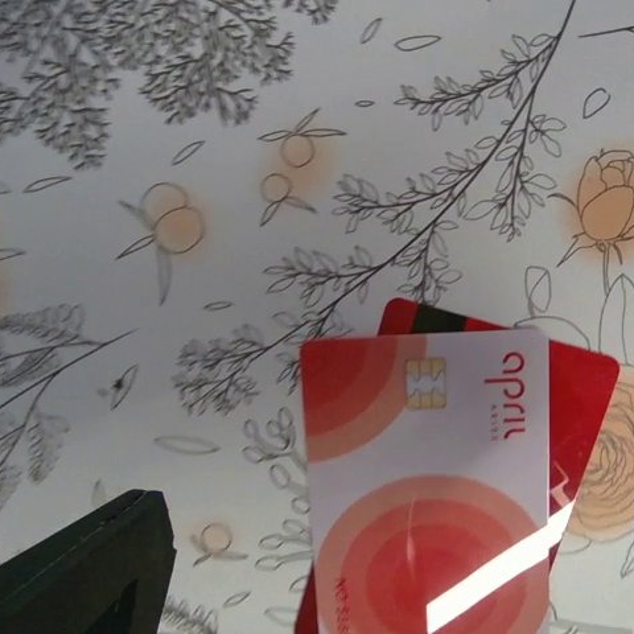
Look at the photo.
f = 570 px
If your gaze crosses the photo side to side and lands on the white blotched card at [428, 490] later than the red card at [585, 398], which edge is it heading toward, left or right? left
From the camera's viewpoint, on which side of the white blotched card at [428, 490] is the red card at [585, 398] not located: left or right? left
